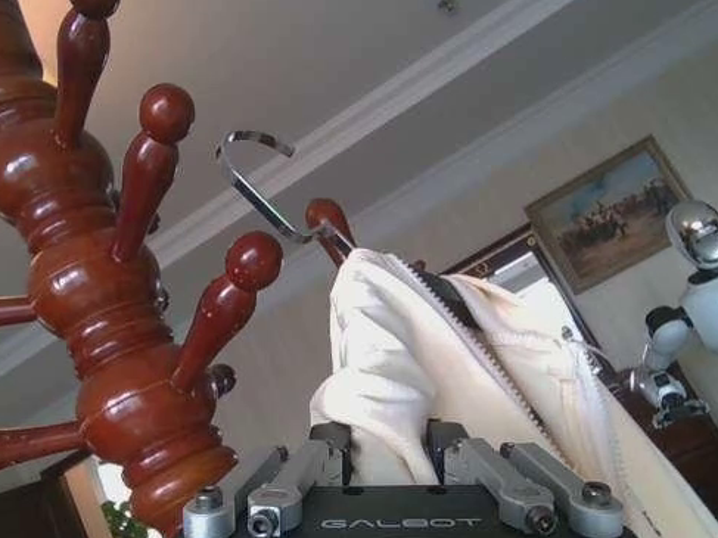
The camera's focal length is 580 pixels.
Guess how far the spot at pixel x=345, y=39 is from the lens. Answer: Roughly 2318 mm
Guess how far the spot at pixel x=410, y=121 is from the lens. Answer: Roughly 2919 mm
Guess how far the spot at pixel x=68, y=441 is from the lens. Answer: Roughly 356 mm
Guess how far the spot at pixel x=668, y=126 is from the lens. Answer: Roughly 3352 mm
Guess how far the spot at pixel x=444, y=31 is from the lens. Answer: Roughly 2617 mm
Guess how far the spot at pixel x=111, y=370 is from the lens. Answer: Roughly 357 mm
